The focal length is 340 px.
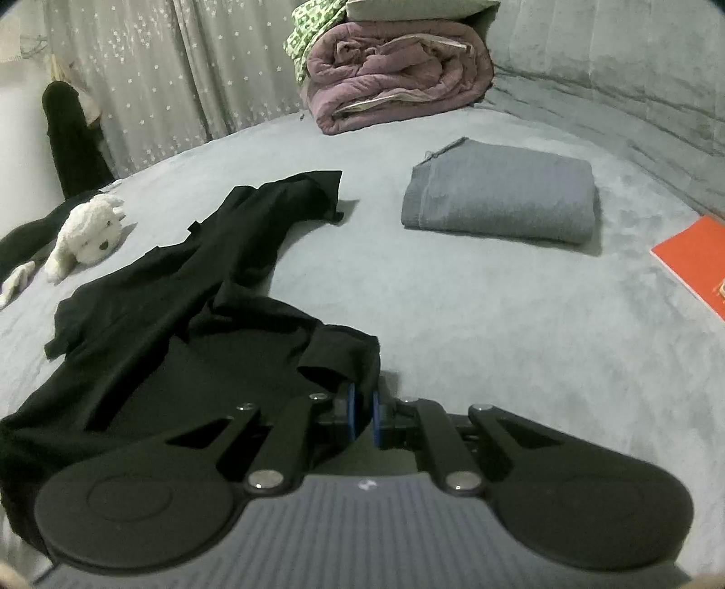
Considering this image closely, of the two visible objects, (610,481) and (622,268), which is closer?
(610,481)

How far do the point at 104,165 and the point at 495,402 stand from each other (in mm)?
2874

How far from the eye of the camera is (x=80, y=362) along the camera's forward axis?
0.813ft

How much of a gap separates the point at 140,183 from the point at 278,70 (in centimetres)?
142.9

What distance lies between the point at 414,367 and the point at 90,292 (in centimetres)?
45.2

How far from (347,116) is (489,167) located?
57.0 cm

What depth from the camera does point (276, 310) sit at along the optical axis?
26.0 centimetres

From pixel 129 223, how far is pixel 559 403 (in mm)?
834

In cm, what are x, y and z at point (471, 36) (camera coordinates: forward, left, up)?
(66.0, -28.6, 70.7)

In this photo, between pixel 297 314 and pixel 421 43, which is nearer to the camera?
pixel 297 314

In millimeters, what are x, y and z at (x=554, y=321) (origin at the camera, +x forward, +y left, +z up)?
(213, -135, -15)

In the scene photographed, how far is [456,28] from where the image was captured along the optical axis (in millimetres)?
650

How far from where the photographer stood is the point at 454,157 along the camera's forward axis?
0.36m

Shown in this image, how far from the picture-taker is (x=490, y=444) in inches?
2.88

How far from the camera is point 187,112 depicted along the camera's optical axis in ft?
6.01

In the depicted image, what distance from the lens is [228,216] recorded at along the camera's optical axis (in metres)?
0.36

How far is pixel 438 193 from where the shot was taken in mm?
323

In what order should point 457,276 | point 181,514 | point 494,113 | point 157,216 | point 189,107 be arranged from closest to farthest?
point 181,514, point 457,276, point 157,216, point 494,113, point 189,107

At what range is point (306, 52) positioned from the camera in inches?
28.15

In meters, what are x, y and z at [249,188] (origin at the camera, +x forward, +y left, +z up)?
(0.391, 0.145, 0.142)

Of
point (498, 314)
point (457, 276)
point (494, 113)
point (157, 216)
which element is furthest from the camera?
point (494, 113)

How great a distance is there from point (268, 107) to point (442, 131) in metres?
1.87

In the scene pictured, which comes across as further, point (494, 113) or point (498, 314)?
point (494, 113)
